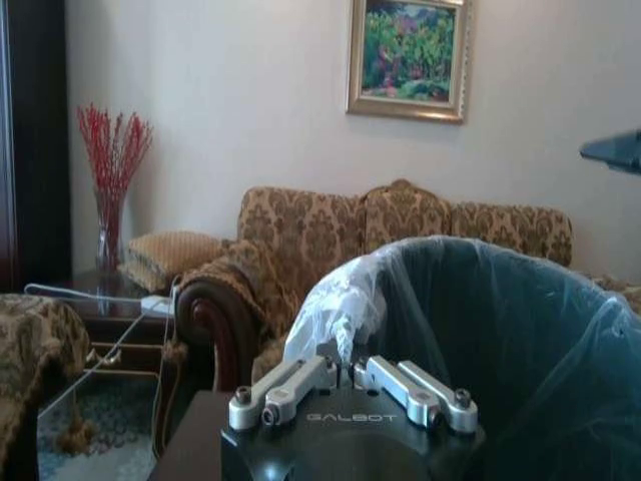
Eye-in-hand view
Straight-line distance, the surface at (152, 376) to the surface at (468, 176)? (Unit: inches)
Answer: 82.5 in.
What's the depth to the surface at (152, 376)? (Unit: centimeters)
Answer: 138.0 cm.
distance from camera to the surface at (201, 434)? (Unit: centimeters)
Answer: 74.0 cm.
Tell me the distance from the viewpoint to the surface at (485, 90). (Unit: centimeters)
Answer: 223.5 cm.
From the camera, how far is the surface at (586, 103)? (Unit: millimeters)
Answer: 2274 mm.
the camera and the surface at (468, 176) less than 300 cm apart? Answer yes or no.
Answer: Yes.
